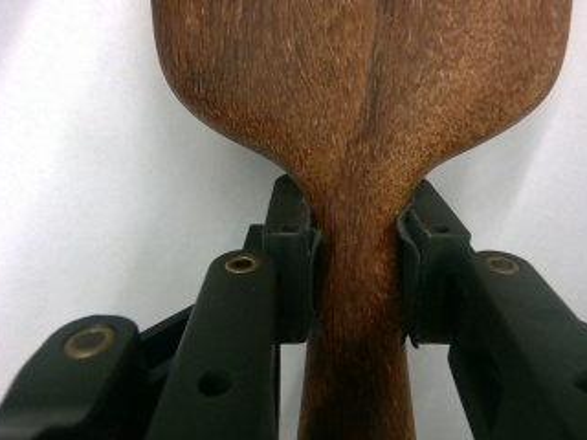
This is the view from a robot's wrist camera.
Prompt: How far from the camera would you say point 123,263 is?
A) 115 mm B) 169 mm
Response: A

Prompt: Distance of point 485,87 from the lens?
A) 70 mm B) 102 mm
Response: A

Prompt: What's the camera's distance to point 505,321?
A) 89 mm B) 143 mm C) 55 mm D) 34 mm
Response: C

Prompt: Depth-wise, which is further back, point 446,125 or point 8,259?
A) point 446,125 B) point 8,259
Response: B

